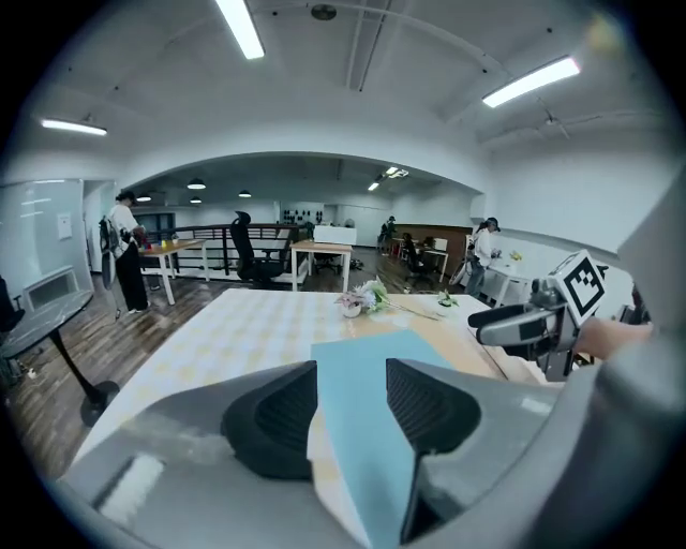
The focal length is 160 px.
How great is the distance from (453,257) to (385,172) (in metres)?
3.075

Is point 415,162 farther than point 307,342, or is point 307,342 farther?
point 415,162

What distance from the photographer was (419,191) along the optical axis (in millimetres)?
4854

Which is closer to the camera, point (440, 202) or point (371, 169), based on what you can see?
point (440, 202)

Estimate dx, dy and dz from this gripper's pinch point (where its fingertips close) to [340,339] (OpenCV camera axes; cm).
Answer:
(-3.1, 9.8, 28.9)

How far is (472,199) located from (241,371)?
4.118 m

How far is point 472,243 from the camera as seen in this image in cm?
219.0

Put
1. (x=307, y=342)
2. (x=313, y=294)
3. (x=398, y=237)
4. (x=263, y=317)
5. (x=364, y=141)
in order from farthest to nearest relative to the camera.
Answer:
1. (x=398, y=237)
2. (x=364, y=141)
3. (x=313, y=294)
4. (x=263, y=317)
5. (x=307, y=342)

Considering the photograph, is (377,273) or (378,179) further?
(378,179)

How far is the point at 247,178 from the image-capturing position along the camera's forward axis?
440.5 centimetres

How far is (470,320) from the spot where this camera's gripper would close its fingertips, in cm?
24.0

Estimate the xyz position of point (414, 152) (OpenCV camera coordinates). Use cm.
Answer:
(105.0, -206.2, 211.5)

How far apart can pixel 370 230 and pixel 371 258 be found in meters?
1.113

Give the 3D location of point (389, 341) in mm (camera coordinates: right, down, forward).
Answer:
(84, 127, 319)

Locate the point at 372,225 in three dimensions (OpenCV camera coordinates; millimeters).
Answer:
(833, -1949, 5585)

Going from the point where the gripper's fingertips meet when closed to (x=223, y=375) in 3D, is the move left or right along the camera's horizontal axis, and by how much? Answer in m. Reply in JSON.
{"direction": "left", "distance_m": 0.250}

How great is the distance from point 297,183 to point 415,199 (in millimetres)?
4083

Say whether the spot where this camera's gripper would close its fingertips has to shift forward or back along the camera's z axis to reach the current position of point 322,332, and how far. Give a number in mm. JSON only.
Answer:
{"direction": "forward", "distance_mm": 308}

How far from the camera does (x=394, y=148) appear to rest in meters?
2.083

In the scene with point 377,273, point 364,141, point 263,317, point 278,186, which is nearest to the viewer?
point 263,317

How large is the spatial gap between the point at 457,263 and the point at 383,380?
425.1cm

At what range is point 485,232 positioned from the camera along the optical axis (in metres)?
2.009

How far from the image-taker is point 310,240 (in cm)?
259.7

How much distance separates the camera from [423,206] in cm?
470.7

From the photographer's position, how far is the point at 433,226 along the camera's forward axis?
4.356m

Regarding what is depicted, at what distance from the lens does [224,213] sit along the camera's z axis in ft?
15.846

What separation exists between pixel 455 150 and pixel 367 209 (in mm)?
3499
